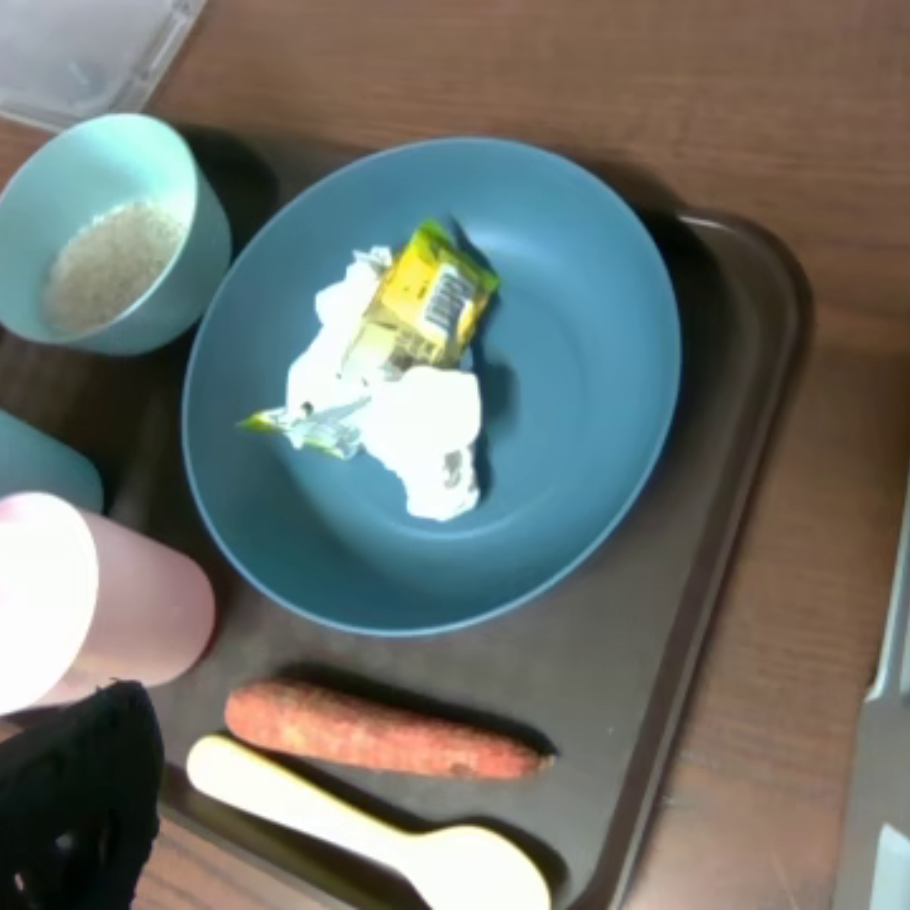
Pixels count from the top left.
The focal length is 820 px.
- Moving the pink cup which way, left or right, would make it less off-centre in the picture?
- right
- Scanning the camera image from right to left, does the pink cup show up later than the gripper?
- yes
